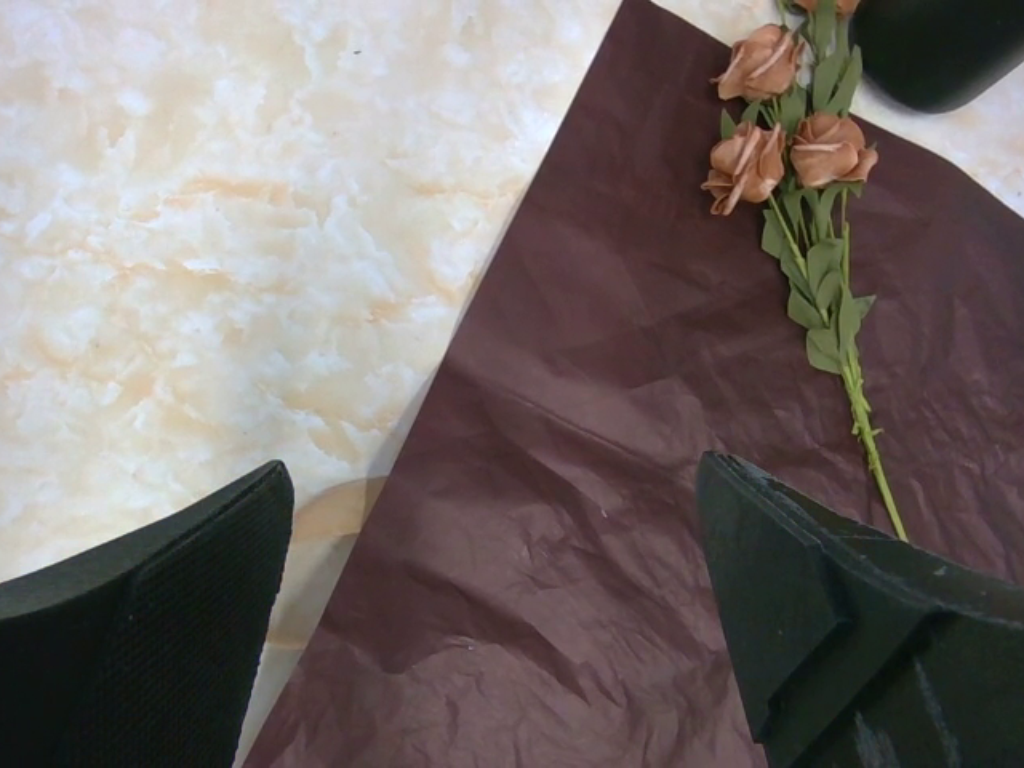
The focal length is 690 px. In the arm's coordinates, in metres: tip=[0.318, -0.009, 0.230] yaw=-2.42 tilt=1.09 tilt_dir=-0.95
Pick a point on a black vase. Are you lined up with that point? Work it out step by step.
Black vase: at (941, 47)
Spot straight below the gripper: (427, 505)
Gap right in the image ~ 0.285 m
Gap up in the image ~ 0.263 m
Image right, in the arm's axes = (cos(yaw), sin(yaw)) = (cos(-2.42), sin(-2.42)) = (-0.751, -0.661)
Image up, in the arm's axes = (-sin(yaw), cos(yaw)) = (0.661, -0.751)
Move = gap right * image right + gap up * image up = 0.285 * (-0.751, -0.661) + 0.263 * (0.661, -0.751) = (-0.040, -0.386) m
New position = tip + move = (0.318, -0.009) + (-0.040, -0.386) = (0.278, -0.395) m
Length of the move = sqrt((-0.040)**2 + (-0.386)**2) = 0.388 m
Lined up (within 0.02 m)? 0.388 >= 0.02, so no
